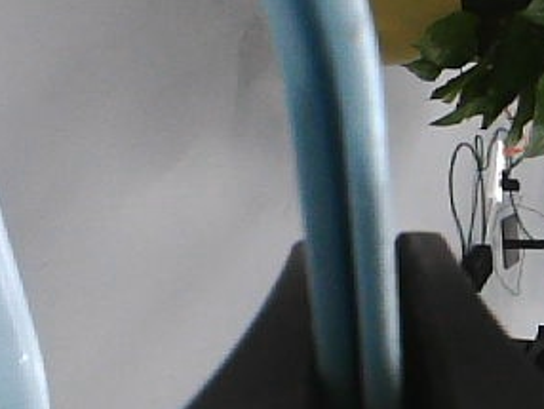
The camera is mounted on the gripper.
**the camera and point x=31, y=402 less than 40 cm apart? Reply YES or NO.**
YES

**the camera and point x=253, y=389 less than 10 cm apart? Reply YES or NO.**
YES

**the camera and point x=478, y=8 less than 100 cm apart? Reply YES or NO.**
NO

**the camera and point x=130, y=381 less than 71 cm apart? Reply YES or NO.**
NO

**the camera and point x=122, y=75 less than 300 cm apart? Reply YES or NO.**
YES

